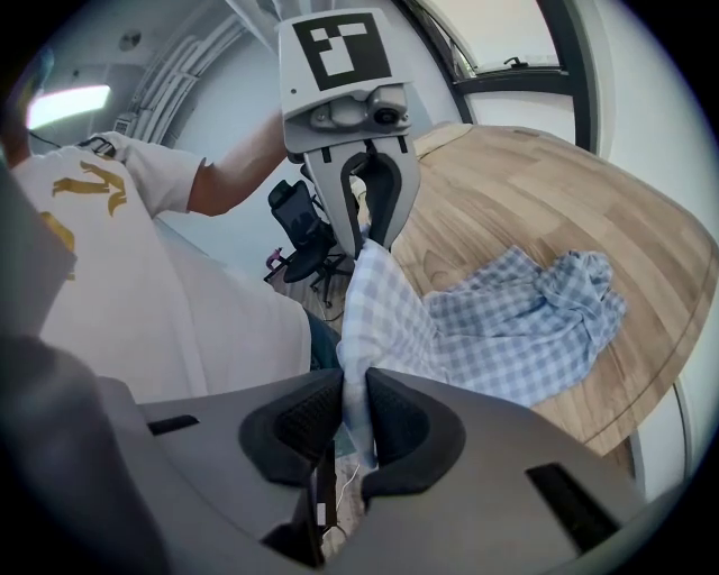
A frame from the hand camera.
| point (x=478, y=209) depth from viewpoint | 32.0cm. |
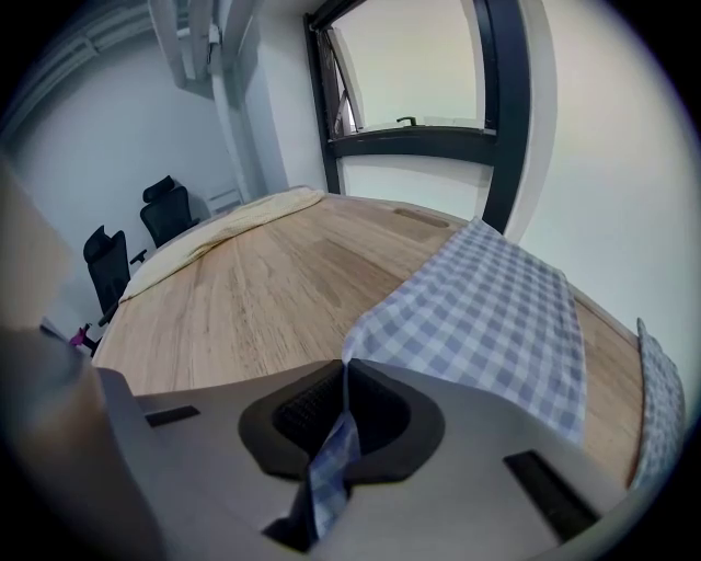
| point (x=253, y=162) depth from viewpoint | 118.3cm. |
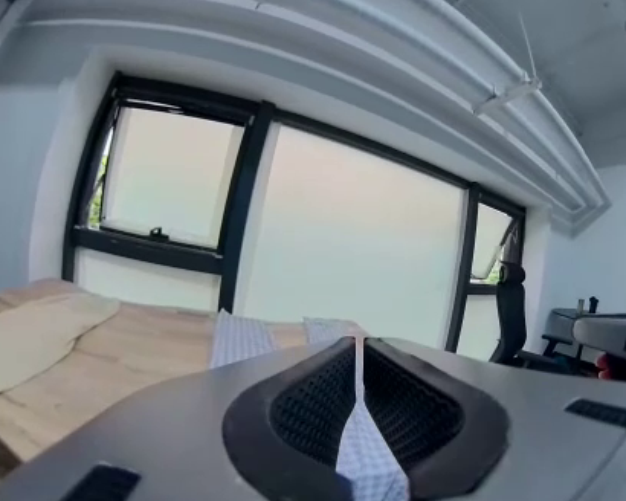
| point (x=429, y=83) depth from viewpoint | 94.1cm. |
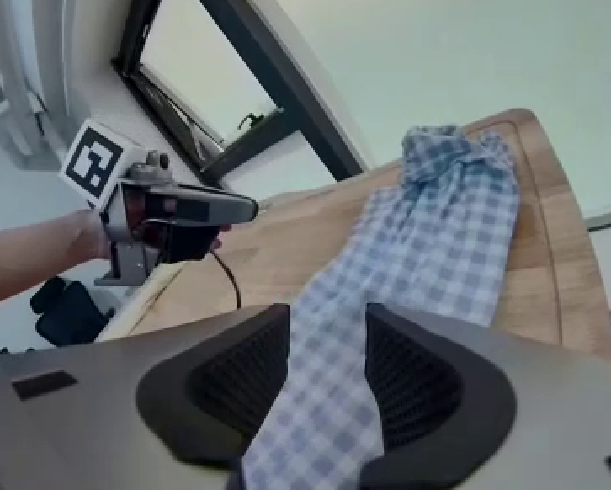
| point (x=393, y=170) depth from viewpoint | 41.5cm. |
